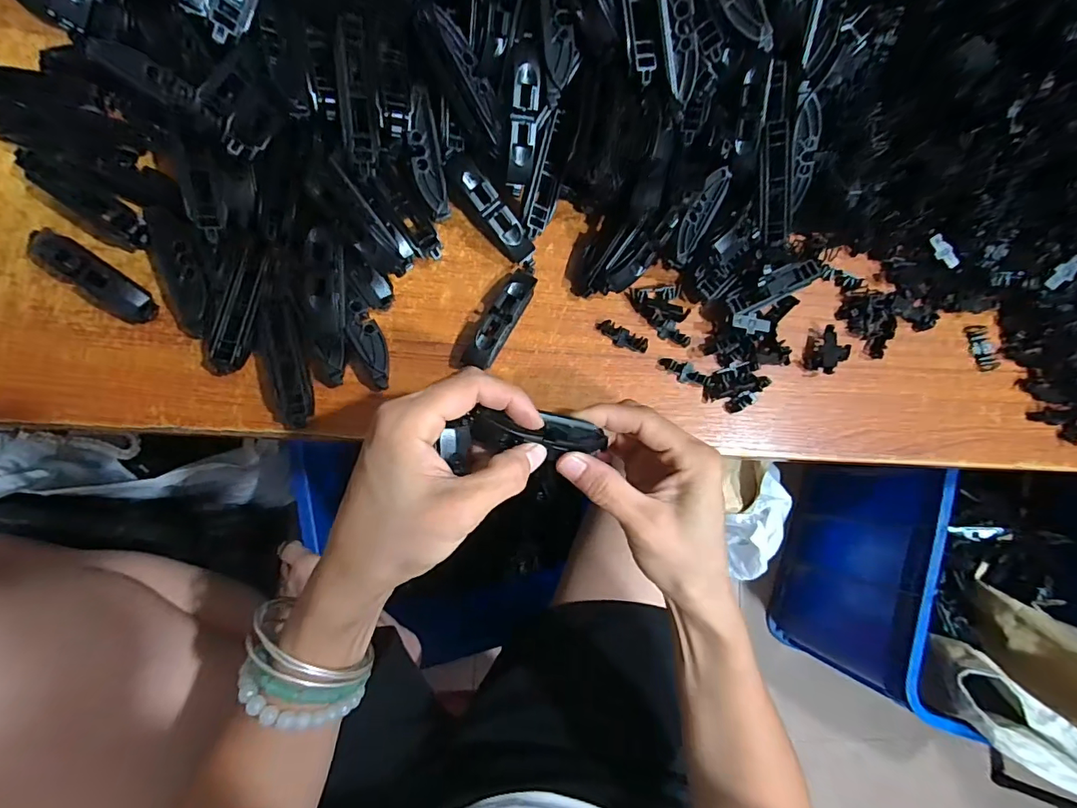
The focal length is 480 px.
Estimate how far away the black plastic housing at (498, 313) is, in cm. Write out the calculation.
Opposite edges: (530, 269), (471, 366)
True span ≈ 7.3 cm
Span in pixels = √((530 - 471)² + (366 - 269)²) = 114 px
Distance = focal length · true span / span in pixels = 480 · 7.3 / 114 = 30.7 cm
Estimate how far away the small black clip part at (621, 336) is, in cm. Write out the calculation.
Opposite edges: (595, 324), (646, 350)
True span ≈ 3.8 cm
Span in pixels = √((646 - 595)² + (350 - 324)²) = 57 px
Distance = focal length · true span / span in pixels = 480 · 3.8 / 57 = 32.0 cm
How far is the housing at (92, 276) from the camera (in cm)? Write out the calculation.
Opposite edges: (29, 235), (153, 320)
True span ≈ 8.6 cm
Span in pixels = √((153 - 29)² + (320 - 235)²) = 150 px
Distance = focal length · true span / span in pixels = 480 · 8.6 / 150 = 27.5 cm
